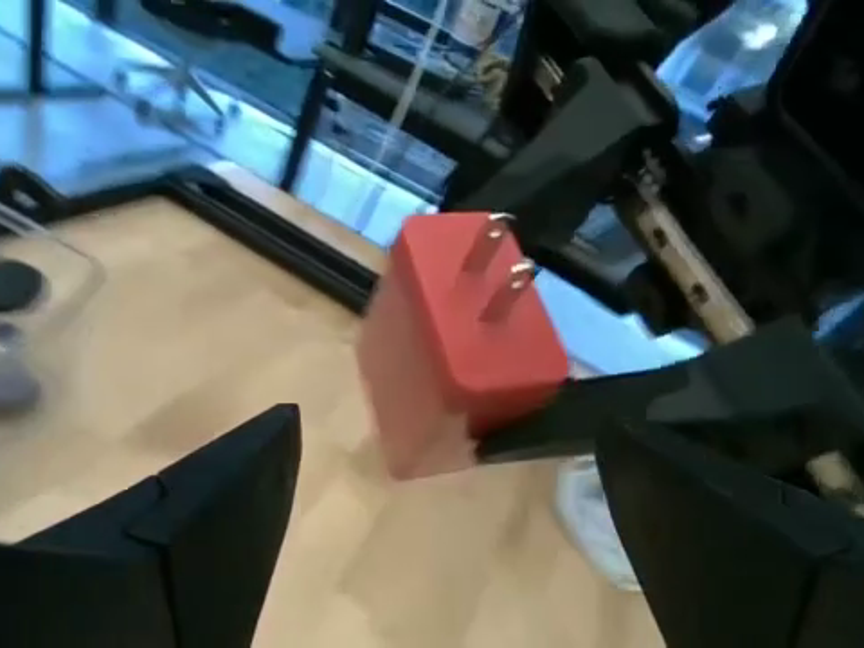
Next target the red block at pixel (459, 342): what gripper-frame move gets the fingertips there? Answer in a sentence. Move the gripper 4 mm right, 12 mm up and 14 mm forward.
